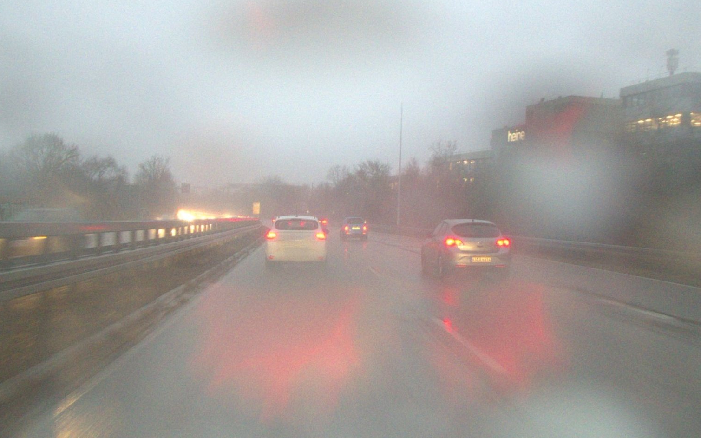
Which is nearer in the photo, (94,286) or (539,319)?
(94,286)

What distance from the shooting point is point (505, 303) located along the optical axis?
17.7 meters

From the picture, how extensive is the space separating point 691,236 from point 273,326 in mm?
15864

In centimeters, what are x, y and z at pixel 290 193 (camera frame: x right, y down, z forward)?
(-160, -64, 1976)

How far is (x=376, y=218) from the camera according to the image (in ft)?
158

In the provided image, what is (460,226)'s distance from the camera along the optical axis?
18060mm

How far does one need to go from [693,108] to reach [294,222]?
1512 centimetres

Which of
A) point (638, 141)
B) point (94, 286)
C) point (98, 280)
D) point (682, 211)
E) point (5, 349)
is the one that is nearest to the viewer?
point (5, 349)

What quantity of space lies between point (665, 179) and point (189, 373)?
1006 inches

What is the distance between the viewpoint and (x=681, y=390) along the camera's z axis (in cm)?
674

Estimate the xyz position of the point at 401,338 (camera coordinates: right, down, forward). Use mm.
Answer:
(665, 1480, 9783)

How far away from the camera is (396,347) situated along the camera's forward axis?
8949 mm

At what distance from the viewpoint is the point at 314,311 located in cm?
1971

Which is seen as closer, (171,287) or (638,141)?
(171,287)

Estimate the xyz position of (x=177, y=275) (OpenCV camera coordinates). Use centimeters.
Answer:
(-398, 123, 1720)

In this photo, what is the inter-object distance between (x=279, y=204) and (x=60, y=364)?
12.5m

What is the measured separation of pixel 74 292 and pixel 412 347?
6861 millimetres

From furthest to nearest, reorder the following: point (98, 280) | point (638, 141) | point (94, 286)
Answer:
point (638, 141) > point (94, 286) > point (98, 280)

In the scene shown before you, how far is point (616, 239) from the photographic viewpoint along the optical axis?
97.6 feet

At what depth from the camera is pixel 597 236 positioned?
3138 centimetres

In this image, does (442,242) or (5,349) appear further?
(442,242)

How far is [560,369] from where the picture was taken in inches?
306

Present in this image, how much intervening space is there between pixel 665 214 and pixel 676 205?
3759 millimetres
